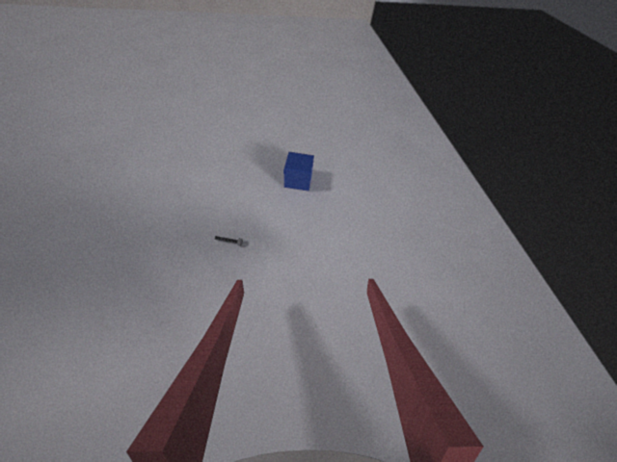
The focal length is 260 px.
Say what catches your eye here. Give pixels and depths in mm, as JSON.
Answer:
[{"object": "block", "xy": [298, 170], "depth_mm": 266}, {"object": "bolt", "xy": [228, 240], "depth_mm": 240}]

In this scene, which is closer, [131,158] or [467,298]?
[467,298]

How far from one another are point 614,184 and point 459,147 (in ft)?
3.49

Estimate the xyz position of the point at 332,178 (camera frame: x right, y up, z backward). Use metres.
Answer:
(0.028, 0.062, -0.303)

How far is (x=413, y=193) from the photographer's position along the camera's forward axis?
29.9cm

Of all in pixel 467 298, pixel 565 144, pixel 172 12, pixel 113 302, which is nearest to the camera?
pixel 113 302

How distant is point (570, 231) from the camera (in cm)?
151.5

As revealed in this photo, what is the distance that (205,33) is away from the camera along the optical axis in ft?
1.65

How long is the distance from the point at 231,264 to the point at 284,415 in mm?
124

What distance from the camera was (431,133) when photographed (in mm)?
370

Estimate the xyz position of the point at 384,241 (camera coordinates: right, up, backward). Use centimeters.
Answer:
(7.6, -1.0, -25.9)

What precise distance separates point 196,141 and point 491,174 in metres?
2.01

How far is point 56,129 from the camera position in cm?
31.6

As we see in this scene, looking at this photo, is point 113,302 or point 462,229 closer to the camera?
point 113,302

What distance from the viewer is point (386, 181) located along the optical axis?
0.31 metres

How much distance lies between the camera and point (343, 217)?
272 millimetres

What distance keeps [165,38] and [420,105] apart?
47.7cm

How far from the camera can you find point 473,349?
0.677 feet
